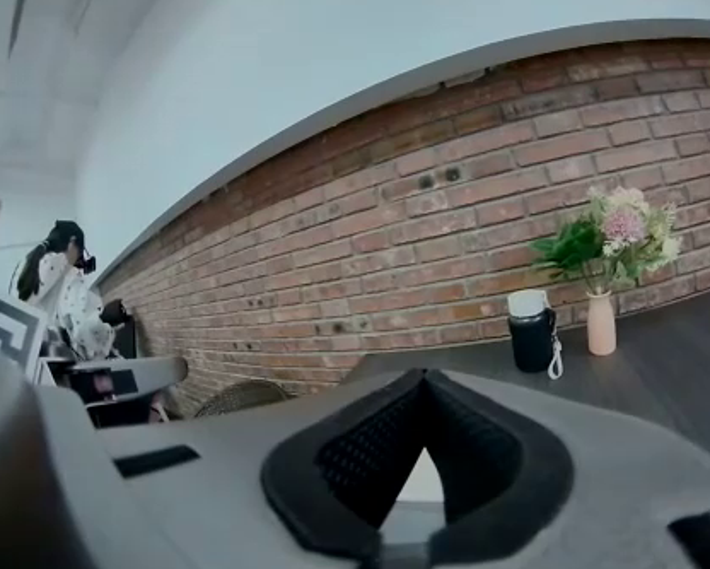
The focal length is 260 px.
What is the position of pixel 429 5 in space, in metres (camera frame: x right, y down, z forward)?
(0.118, -0.594, 0.347)

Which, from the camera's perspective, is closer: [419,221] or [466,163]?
[466,163]

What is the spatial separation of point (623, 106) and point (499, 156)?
34.5cm

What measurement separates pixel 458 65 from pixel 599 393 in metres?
0.69

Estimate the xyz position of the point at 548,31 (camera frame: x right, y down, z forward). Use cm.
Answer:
(34.1, -48.4, 25.3)

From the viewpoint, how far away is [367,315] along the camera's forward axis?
777 millimetres

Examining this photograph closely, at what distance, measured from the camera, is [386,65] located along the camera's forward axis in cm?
43.6

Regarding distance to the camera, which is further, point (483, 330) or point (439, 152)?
point (483, 330)

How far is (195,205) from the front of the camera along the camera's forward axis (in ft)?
3.71

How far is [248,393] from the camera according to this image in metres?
1.01

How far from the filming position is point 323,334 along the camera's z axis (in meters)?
0.89

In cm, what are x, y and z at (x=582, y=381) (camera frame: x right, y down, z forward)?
(37.7, 18.9, 32.9)

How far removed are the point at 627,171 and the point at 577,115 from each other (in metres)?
0.18

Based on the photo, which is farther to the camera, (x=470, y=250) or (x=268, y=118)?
(x=268, y=118)

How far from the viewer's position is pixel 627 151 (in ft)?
1.04

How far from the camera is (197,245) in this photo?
46.58 inches

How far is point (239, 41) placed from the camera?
2.084ft

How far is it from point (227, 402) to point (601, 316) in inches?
49.01

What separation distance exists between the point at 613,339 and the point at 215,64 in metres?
1.40

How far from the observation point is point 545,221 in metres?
0.47

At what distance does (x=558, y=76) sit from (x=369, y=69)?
1.492 feet

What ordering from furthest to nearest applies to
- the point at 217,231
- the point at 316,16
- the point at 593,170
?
1. the point at 217,231
2. the point at 316,16
3. the point at 593,170

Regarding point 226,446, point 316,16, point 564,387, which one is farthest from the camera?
point 316,16
